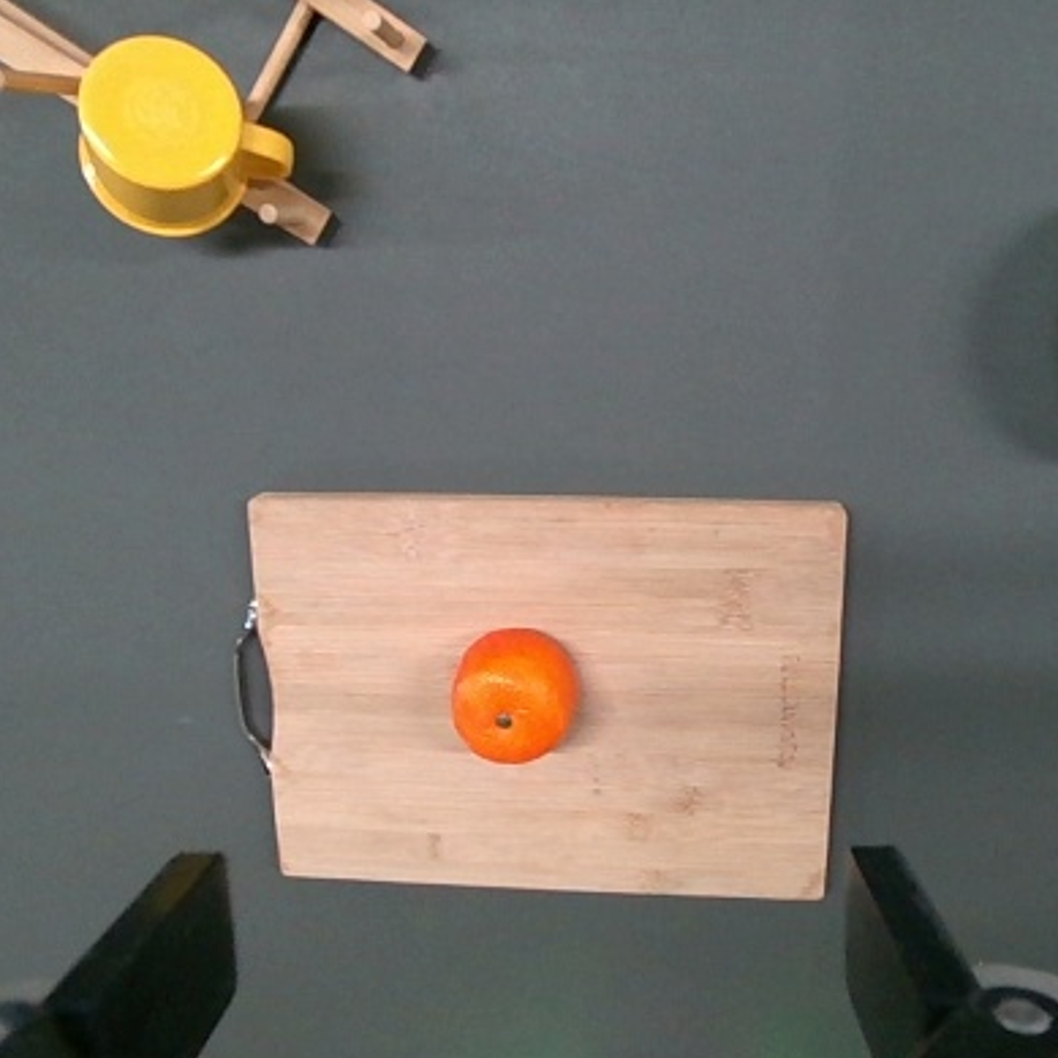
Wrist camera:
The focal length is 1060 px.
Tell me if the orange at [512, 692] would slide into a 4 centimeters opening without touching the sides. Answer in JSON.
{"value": false}

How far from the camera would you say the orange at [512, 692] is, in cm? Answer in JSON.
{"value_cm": 54.6}

